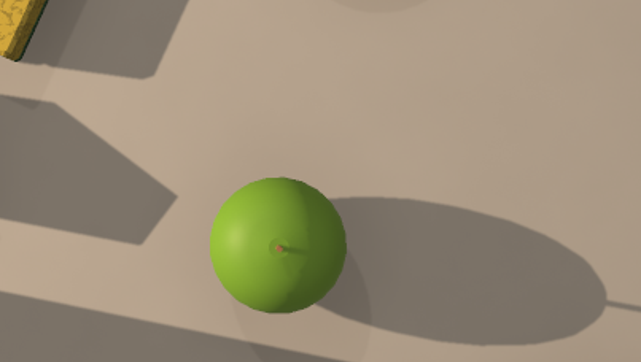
The depth of the spot at x=476, y=86 is 59.2 cm.
A string stretched from the spot at x=476, y=86 to the spot at x=202, y=119 would measure 12.9 cm.
The camera depth at the spot at x=247, y=227 is 53.3 cm.
From the look of it, the spot at x=202, y=119 is 58.5 cm from the camera.
The range from the camera to the spot at x=522, y=100 is 59.3 cm.
The vector from the spot at x=602, y=319 to the spot at x=347, y=154 has a length of 13.9 cm.
